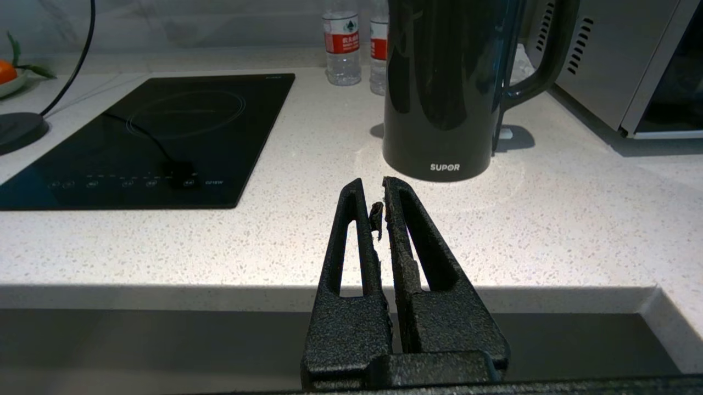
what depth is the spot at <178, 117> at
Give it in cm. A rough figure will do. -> 57 centimeters
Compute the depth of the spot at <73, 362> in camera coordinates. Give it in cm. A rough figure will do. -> 39 centimeters
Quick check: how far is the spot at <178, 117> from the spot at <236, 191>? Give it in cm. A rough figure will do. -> 25 centimeters
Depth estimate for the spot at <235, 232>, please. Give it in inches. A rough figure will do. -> 14 inches
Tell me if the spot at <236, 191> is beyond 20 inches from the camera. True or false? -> false
